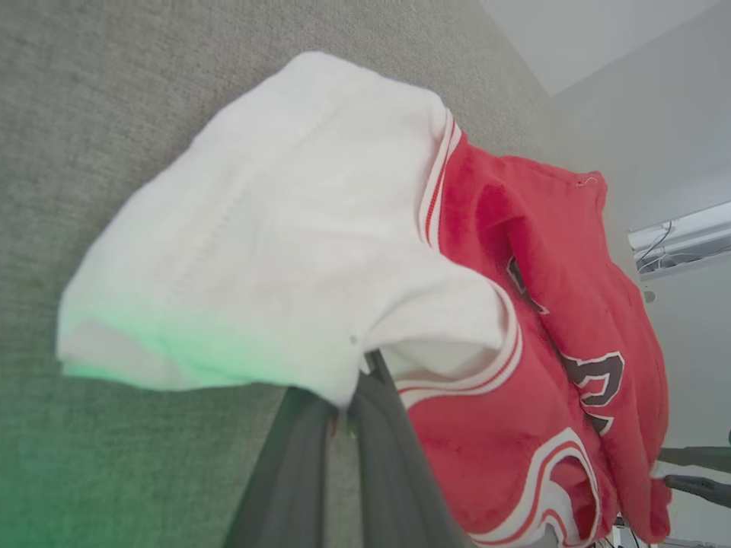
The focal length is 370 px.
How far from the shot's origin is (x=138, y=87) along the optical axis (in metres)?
0.095

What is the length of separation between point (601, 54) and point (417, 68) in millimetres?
603

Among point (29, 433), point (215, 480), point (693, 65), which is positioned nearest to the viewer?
point (29, 433)

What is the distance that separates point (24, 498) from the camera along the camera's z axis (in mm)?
65

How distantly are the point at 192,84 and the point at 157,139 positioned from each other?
0.022m

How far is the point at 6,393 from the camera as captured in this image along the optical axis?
67mm

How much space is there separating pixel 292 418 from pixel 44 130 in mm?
84

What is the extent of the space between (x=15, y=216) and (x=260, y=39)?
0.310 ft

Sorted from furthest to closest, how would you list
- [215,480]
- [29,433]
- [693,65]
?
[693,65], [215,480], [29,433]

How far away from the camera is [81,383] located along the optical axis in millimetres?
75

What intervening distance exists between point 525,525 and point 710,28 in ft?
2.616

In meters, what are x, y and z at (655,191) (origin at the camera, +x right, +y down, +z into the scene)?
(0.755, -0.215, 0.991)

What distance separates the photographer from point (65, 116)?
82 millimetres

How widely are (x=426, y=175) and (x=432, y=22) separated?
14.0 cm

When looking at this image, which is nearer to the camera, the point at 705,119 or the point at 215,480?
the point at 215,480

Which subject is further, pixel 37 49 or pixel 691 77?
pixel 691 77

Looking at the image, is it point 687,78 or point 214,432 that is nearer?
point 214,432

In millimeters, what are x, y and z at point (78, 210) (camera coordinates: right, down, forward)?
(-65, -14, 80)

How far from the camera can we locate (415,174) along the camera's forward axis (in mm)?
145

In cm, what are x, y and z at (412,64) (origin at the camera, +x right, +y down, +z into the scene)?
(2.4, -10.9, 19.8)

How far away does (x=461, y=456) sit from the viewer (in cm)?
13.6

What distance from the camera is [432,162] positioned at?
15.2 centimetres

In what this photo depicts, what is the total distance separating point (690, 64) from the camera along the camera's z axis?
2.107ft
